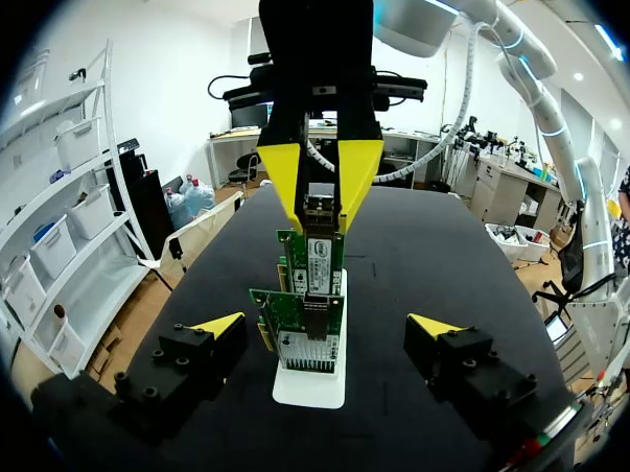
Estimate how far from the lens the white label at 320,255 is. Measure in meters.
0.128 metres.
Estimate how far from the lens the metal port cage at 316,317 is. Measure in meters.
0.137 metres.
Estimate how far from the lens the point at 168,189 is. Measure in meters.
1.644 metres.
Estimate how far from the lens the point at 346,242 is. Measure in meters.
0.448 metres.
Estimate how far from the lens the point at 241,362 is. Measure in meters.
0.233 metres.
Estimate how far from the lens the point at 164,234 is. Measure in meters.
1.438 metres.
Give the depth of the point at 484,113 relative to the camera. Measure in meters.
1.969 metres.
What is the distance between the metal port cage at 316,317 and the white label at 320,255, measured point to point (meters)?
0.043 metres.
